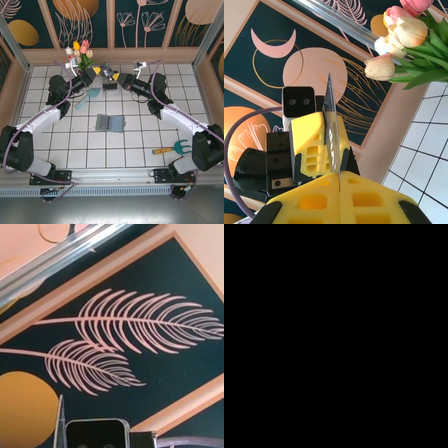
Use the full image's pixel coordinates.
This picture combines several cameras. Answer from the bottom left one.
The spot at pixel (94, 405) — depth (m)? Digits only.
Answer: 0.753
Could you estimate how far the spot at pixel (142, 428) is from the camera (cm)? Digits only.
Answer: 74.1
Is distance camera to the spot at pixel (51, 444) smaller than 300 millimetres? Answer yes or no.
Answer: No.
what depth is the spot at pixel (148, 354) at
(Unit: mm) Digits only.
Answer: 780
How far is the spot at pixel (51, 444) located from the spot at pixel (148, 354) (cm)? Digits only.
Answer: 28.2
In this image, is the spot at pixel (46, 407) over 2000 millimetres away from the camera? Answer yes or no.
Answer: No.
